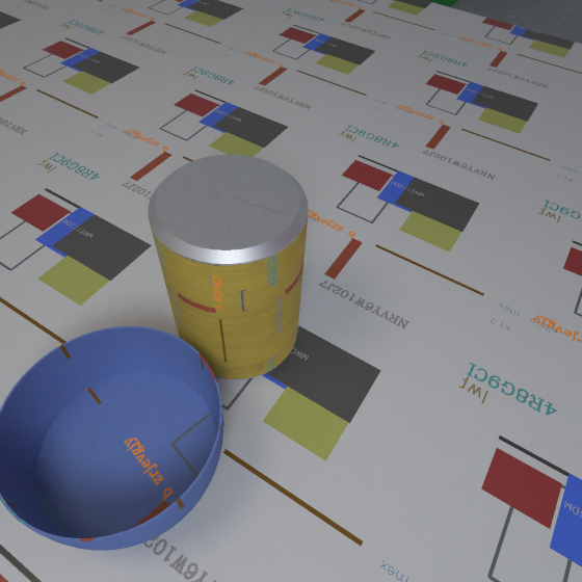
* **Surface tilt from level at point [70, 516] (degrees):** 0
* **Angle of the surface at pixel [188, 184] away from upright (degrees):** 90
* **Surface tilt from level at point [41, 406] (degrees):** 82
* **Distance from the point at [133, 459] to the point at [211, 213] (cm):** 13.5
